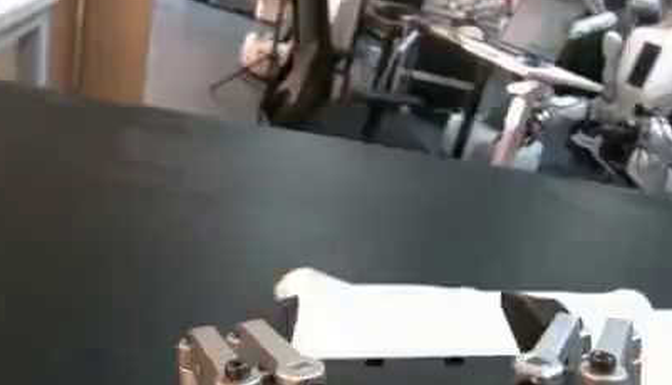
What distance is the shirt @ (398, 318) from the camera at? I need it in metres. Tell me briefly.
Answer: About 0.331 m from the camera.
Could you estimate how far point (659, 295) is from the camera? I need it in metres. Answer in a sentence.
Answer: Its depth is about 0.450 m.
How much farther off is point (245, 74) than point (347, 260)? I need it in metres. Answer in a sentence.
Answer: Depth difference is 3.453 m.
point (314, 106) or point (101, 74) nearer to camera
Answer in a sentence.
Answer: That would be point (314, 106).
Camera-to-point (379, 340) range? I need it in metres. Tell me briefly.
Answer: Looks like 0.310 m.
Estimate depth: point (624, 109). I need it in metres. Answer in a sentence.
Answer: It's roughly 1.990 m from the lens.
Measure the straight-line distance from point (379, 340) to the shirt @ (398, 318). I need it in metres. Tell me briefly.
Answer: 0.025 m or so.
